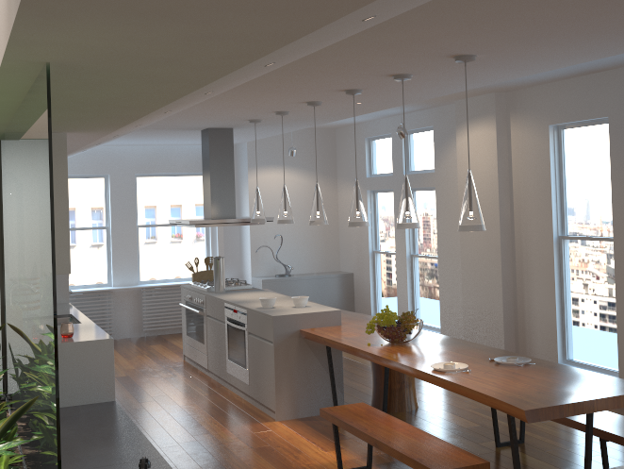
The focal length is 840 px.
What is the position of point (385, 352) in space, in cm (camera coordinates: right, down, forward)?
(49, 79, 565)

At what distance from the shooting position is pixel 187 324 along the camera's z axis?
9.15 meters

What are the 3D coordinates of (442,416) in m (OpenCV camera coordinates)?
(1.03, 1.43, 6.69)

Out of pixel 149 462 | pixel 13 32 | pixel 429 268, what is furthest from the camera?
pixel 429 268

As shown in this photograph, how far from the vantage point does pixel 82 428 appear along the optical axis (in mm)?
5266

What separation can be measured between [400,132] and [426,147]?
1.67 m

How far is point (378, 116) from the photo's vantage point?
9.99 meters

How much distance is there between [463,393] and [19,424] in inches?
100

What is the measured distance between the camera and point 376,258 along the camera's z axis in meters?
10.8

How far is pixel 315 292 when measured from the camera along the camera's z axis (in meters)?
11.1

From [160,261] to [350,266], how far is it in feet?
8.41

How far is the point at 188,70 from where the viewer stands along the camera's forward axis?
10.6 ft

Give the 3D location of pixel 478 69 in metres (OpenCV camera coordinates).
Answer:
(1.05, -1.04, 5.21)

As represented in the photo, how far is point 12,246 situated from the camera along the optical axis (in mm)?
5009

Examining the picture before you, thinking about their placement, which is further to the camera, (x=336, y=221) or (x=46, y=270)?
(x=336, y=221)

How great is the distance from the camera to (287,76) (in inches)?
207

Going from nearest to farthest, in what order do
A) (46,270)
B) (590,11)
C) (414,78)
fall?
(46,270) → (590,11) → (414,78)

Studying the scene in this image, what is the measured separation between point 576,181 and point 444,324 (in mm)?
2550

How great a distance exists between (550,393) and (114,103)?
8.81 ft

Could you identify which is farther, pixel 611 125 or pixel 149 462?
pixel 611 125

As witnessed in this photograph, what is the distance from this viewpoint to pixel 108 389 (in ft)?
19.5

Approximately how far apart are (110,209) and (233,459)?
19.3 feet

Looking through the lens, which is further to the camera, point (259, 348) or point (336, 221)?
point (336, 221)
